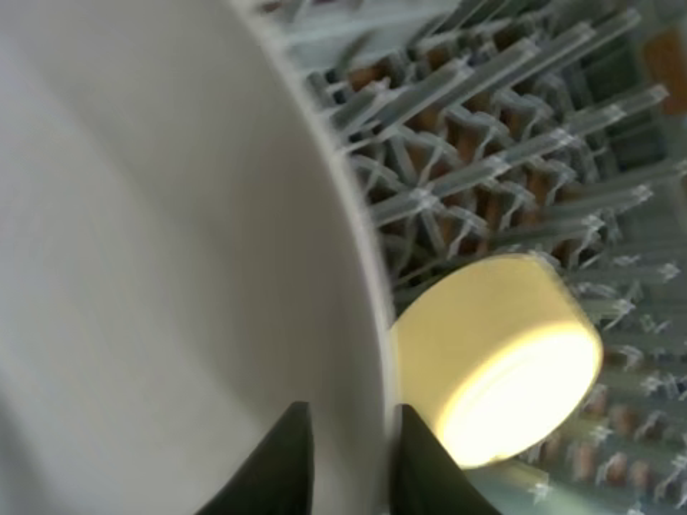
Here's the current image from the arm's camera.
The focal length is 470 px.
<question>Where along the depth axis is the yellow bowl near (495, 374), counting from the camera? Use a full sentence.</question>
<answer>The yellow bowl near (495, 374) has a depth from the camera of 0.206 m.</answer>
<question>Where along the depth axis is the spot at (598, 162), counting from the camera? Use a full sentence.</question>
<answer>The spot at (598, 162) has a depth from the camera of 0.381 m.</answer>
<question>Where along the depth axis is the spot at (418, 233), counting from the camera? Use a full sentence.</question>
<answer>The spot at (418, 233) has a depth from the camera of 0.308 m.</answer>
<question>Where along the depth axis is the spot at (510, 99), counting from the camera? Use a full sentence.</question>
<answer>The spot at (510, 99) has a depth from the camera of 0.345 m.</answer>
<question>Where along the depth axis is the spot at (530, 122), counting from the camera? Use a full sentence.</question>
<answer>The spot at (530, 122) has a depth from the camera of 0.351 m.</answer>
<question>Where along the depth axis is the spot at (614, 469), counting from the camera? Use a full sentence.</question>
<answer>The spot at (614, 469) has a depth from the camera of 0.368 m.</answer>
